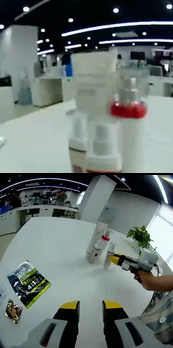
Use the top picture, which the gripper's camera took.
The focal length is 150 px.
Tell me the distance between the camera and point (113, 131). (in meters) Reply in plain English.
Answer: Maybe 0.10 metres.
I'd like to know the distance between the smaller white bottle @ (78, 155) and the red collar @ (129, 110). (in meters) Reply in plain English.
Answer: I'd say 0.07 metres.
Quick one: point (119, 16) or the red collar @ (129, 110), which is farther out from the camera? Reply in plain English.
Answer: Farther: point (119, 16)
The smaller white bottle @ (78, 155) or point (110, 1): which one is farther away from the camera? Reply in plain English.
Answer: I think point (110, 1).
does the white tube @ (92, 86) exceed 0.07 metres in distance from the camera
Yes or no?
Answer: yes
Tell me the distance between the camera and point (137, 18). (in meters) Reply in plain English.
Answer: Roughly 4.45 metres from the viewpoint.
Give me the direct distance from the white tube @ (92, 86) to point (113, 131). (in meters) Reply in plain English.
Answer: About 0.08 metres, straight-line.
